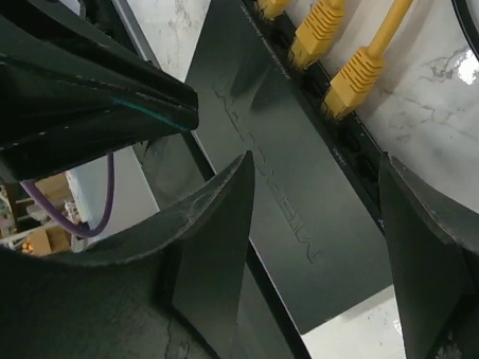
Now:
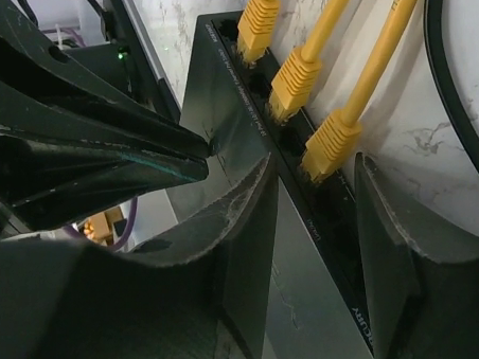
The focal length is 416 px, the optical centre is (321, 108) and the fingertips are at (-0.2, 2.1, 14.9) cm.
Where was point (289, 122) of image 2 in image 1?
[308, 70]
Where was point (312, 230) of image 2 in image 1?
[337, 157]
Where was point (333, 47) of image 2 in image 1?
out of view
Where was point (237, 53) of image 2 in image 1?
[258, 10]
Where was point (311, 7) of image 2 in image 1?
out of view
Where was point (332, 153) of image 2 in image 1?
[358, 85]
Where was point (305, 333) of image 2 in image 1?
[321, 263]
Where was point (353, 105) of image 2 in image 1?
[380, 39]
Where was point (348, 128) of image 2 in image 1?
[374, 61]
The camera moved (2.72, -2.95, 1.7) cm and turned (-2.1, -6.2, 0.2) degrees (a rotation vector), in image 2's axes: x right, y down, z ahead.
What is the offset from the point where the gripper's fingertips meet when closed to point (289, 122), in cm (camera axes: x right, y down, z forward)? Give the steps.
Match in image 1: (308, 70)
Lens distortion: small
Without the rotation = (308, 70) rotated by (2.1, 6.2, -0.2) degrees = (353, 54)
Shift in y = 54 - 122 = -68 px
Pixels from centre = 54 - 108 = -54 px
Depth = (focal length · move down - pixels from centre · move ahead) / shift = (416 · (-2.95) - (-54) · 1.7) / (-68) = (-1227.2 - (-91.8)) / (-68) = -1135.4 / (-68) = 16.7 cm
Right of the camera = (x - centre x) · depth / focal length = (289 - 321) · 16.7 / 416 = -1.3 cm
Down from the camera = (y - centre y) · depth / focal length = (122 - 108) · 16.7 / 416 = 0.6 cm
From the fingertips = (right, down, depth) - fingertips = (-1.3, 0.6, 16.7) - (-0.2, 2.1, 14.9) = (-1.1, -1.5, 1.8) cm
Would the fingertips close on that exact spot? no
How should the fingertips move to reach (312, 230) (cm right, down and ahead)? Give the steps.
Match in image 1: (337, 157)
Lens distortion: small
Without the rotation = (337, 157) rotated by (2.1, 6.2, -0.2) degrees = (382, 142)
Shift in y = 142 - 230 = -88 px
Pixels from centre = 142 - 108 = 34 px
Depth = (focal length · move down - pixels from centre · move ahead) / shift = (416 · (-2.95) - 34 · 1.7) / (-88) = (-1227.2 - 57.8) / (-88) = -1285 / (-88) = 14.6 cm
Right of the camera = (x - centre x) · depth / focal length = (312 - 321) · 14.6 / 416 = -0.3 cm
Down from the camera = (y - centre y) · depth / focal length = (230 - 108) · 14.6 / 416 = 4.3 cm
From the fingertips = (right, down, depth) - fingertips = (-0.3, 4.3, 14.6) - (-0.2, 2.1, 14.9) = (-0.1, 2.2, -0.3) cm
Would the fingertips close on that exact spot? maybe
